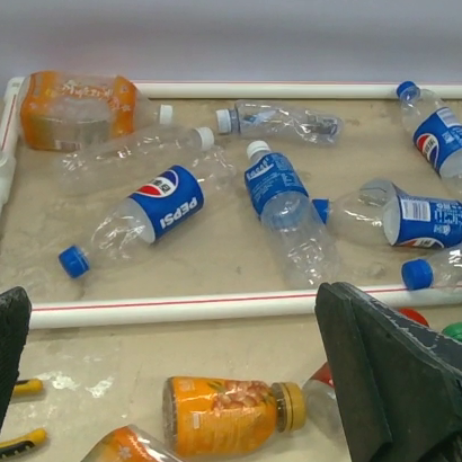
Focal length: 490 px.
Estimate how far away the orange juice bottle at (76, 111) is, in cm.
62.5
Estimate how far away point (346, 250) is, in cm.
57.9
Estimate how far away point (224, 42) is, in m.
0.710
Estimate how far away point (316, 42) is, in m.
0.728
